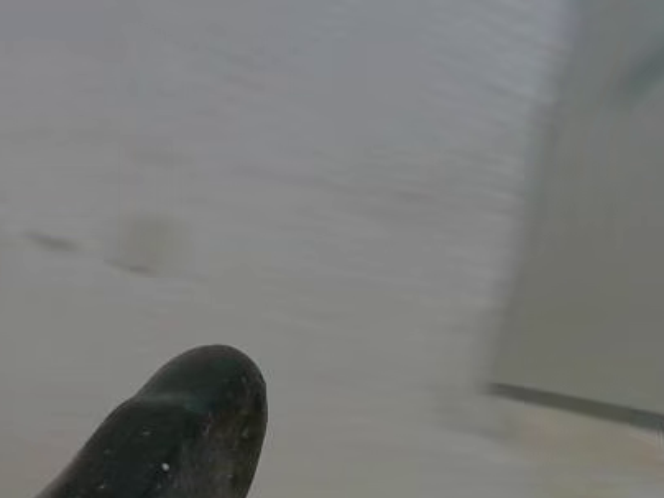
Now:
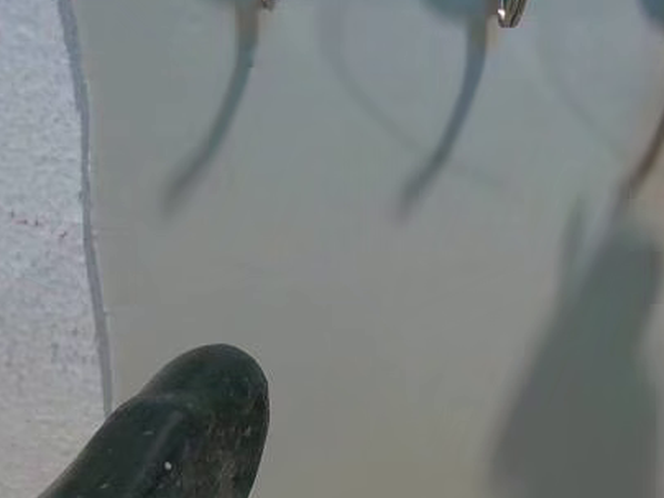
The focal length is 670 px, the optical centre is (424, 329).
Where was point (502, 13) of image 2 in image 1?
out of view
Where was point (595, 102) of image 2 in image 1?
out of view
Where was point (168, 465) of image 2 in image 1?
on the gripper
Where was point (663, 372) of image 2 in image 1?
out of view
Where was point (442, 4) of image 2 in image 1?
out of view
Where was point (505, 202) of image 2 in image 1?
out of view
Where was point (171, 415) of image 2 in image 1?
on the gripper
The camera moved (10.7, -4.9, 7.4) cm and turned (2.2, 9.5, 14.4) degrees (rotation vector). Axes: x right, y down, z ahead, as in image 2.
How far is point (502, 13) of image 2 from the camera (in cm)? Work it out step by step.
In image 1: out of view, so can't triangulate
Depth: about 16.7 cm
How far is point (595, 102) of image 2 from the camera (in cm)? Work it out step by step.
In image 1: out of view, so can't triangulate
Depth: about 17.6 cm
